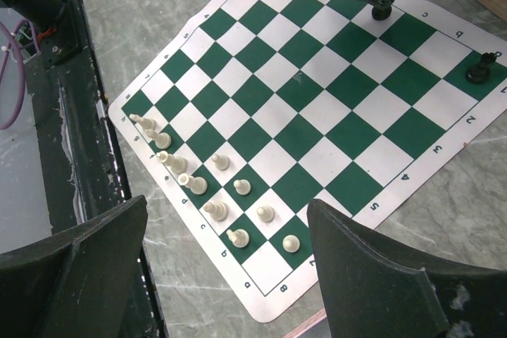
Operator: After the wrist spins the camera 360 degrees about its viewing axis, where does the black pawn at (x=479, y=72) appear, right or left?
Robot: Right.
Operator: Right or left: which direction should I push the black pawn to widen its gap from the photo's centre line?
Robot: Right.
